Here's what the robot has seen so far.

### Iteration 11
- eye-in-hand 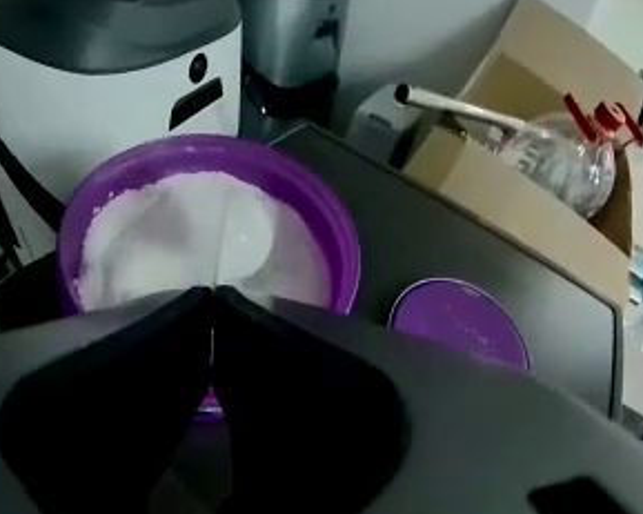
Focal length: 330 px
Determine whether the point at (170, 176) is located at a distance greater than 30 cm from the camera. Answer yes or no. no
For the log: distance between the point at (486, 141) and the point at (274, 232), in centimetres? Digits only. 75.9

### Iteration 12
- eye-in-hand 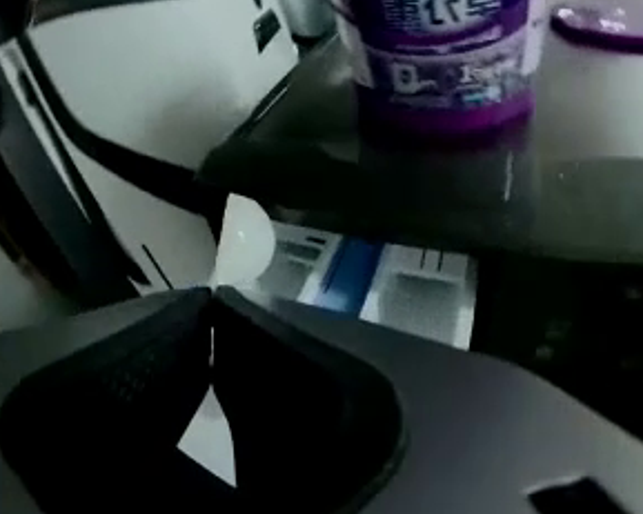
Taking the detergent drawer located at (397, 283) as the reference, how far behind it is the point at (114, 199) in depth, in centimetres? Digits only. 28.1
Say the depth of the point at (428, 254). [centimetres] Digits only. 23.6

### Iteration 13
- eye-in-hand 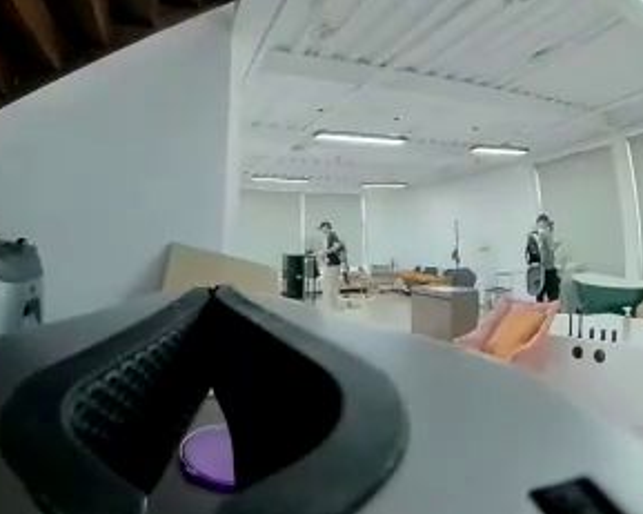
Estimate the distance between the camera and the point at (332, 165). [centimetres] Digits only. 440.2
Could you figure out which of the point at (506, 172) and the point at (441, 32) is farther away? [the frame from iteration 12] point at (506, 172)
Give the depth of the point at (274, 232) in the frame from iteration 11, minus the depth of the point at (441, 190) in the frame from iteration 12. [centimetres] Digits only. 4.5
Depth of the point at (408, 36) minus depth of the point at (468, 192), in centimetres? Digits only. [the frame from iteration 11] 50.8
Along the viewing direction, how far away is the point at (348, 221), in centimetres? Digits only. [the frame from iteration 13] 520.6
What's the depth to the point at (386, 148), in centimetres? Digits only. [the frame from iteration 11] 100.4
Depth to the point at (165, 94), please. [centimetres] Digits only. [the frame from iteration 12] 38.6
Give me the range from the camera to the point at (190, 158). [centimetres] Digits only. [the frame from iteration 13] 151.9
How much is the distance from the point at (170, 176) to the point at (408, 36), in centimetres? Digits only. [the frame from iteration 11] 129.2
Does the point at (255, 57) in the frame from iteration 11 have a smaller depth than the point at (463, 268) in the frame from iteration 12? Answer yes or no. no
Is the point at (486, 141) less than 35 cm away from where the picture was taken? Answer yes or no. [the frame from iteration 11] no
